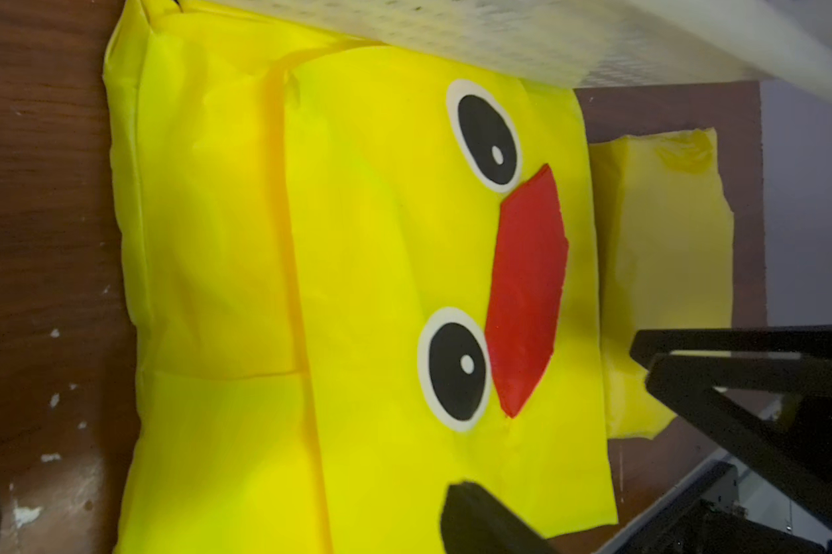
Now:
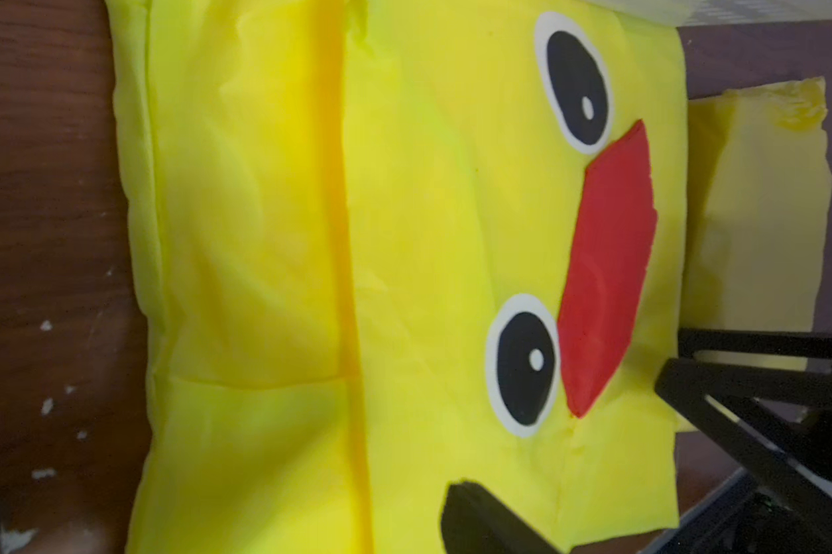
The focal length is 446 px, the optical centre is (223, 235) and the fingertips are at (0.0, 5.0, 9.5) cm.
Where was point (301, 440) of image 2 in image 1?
[263, 422]
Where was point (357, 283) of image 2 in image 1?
[304, 297]
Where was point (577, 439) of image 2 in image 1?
[513, 437]
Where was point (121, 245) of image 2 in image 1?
[115, 268]
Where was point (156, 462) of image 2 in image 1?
[144, 445]
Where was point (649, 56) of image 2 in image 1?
[551, 112]
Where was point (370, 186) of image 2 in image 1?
[310, 220]
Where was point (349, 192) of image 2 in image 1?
[293, 224]
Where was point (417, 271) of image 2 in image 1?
[353, 287]
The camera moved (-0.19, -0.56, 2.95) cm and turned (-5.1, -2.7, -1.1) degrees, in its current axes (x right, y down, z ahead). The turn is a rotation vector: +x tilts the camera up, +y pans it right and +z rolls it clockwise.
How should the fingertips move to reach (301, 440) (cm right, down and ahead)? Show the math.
In image 1: (263, 422)
Lens distortion: small
Without the rotation = (263, 422) rotated by (5.1, 2.7, 1.1) degrees = (280, 379)
Parallax in y = 379 - 440 = -61 px
Pixels from centre = 379 - 235 = 144 px
Depth = (focal length × move down - pixels from centre × move ahead) / parallax = (446 × (-0.56) - 144 × 2.95) / (-61) = (-249.76 - 424.8) / (-61) = -674.56 / (-61) = 11.1 cm
Right of the camera ≈ 1.9 cm
Down from the camera ≈ 4.7 cm
From the fingertips = (right, down, depth) - fingertips = (1.9, 4.7, 11.1) - (0.0, 5.0, 9.5) = (1.9, -0.3, 1.6) cm
Between the fingers? no
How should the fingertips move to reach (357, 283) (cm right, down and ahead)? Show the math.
In image 1: (304, 297)
Lens distortion: small
Without the rotation = (304, 297) rotated by (5.1, 2.7, 1.1) degrees = (324, 259)
Parallax in x = 324 - 357 = -33 px
Pixels from centre = 324 - 223 = 101 px
Depth = (focal length × move right - pixels from centre × move ahead) / parallax = (446 × (-0.19) - 101 × 2.95) / (-33) = (-84.74 - 297.95) / (-33) = -382.69 / (-33) = 11.6 cm
Right of the camera = (x - centre x) × depth / focal length = (357 - 223) × 11.6 / 446 = 3.5 cm
Down from the camera = (y - centre y) × depth / focal length = (283 - 235) × 11.6 / 446 = 1.2 cm
From the fingertips = (right, down, depth) - fingertips = (3.5, 1.2, 11.6) - (0.0, 5.0, 9.5) = (3.5, -3.8, 2.1) cm
Between the fingers? no
